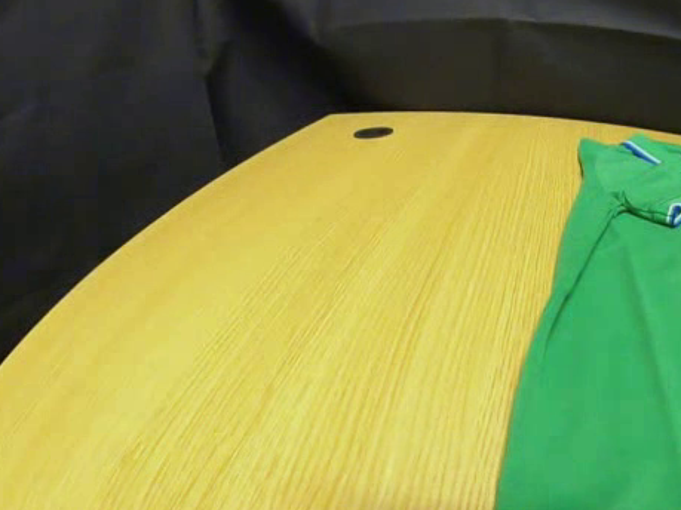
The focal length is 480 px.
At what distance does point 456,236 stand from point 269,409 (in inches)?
7.64

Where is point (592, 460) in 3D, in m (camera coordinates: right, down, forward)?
(0.097, 0.093, 0.152)

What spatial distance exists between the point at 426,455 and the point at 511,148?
1.431ft

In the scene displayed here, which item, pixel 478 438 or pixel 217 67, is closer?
pixel 478 438

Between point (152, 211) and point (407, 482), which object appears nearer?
point (407, 482)

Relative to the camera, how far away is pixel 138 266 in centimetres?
39.4

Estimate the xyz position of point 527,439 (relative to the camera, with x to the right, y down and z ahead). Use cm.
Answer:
(7.5, 8.6, 17.0)

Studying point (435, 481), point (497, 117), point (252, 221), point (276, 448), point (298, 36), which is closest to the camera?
point (435, 481)

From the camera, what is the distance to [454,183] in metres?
0.43

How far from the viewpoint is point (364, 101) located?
0.77 meters

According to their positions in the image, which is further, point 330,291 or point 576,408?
point 330,291

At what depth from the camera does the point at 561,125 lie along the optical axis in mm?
604

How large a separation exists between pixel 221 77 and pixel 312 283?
0.66 m

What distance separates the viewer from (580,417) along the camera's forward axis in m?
0.17

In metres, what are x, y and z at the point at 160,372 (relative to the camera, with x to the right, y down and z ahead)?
(-0.111, 0.069, 0.263)

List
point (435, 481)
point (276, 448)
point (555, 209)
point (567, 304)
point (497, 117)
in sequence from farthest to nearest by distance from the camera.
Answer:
point (497, 117) > point (555, 209) > point (567, 304) > point (276, 448) > point (435, 481)

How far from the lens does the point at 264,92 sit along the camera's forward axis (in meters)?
0.82

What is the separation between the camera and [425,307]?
0.27 meters

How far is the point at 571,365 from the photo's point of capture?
20.2 centimetres

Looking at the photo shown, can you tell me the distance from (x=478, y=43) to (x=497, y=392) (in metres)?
0.62

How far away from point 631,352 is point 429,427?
11.3 cm

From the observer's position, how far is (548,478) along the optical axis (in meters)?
0.15

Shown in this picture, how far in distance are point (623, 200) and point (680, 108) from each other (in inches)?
15.06
